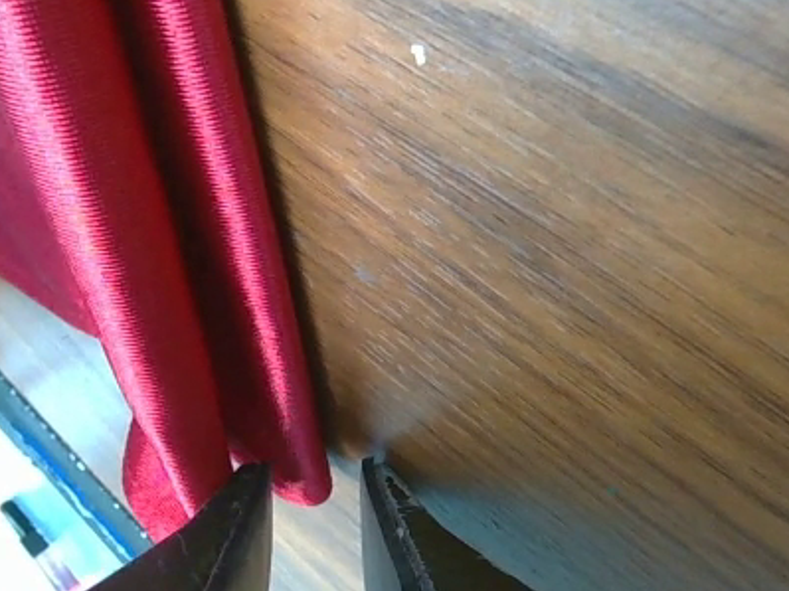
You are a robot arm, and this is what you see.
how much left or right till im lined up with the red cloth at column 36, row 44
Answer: 35 mm left, more or less.
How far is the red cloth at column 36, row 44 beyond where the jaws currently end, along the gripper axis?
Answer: 14 mm along the approach axis.
